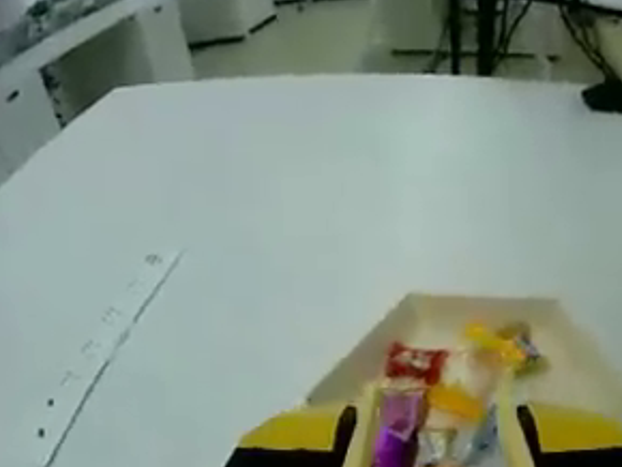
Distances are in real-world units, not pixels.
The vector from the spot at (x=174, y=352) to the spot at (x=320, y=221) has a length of 20.2 cm.
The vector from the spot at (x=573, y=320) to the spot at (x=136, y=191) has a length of 57.0 cm.
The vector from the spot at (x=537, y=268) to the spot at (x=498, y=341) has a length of 10.4 cm.
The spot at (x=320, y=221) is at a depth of 48.0 cm.
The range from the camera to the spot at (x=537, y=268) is 36.1 cm.
